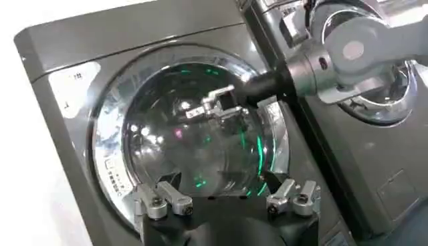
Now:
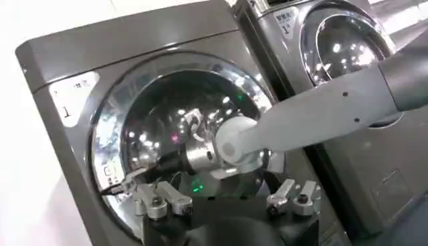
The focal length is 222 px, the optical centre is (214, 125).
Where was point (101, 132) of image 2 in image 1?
[103, 124]
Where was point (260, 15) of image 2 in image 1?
[266, 8]
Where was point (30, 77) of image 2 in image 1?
[29, 66]
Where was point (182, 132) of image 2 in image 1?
[186, 126]
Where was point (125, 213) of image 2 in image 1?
[126, 208]
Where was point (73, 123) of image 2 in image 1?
[73, 114]
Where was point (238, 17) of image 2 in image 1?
[243, 10]
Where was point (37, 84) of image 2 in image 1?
[36, 73]
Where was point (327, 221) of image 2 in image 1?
[331, 221]
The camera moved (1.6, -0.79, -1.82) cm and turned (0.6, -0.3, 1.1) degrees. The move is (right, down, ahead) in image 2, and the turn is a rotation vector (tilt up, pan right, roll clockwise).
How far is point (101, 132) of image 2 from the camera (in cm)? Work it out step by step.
Match in image 1: (103, 124)
Lens distortion: small
Corrected for the turn = (103, 124) rotated by (-0.6, 0.3, -1.1) degrees = (104, 128)
Shift in y = 128 - 132 = -4 px, too small to triangulate
Depth by eye: about 54.2 cm
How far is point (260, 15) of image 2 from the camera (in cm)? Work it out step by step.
Match in image 1: (266, 8)
Lens distortion: small
Corrected for the turn = (266, 8) rotated by (-0.6, 0.3, -1.1) degrees = (265, 10)
Shift in x = 265 - 260 = 5 px, too small to triangulate
Depth by eye: about 87.4 cm
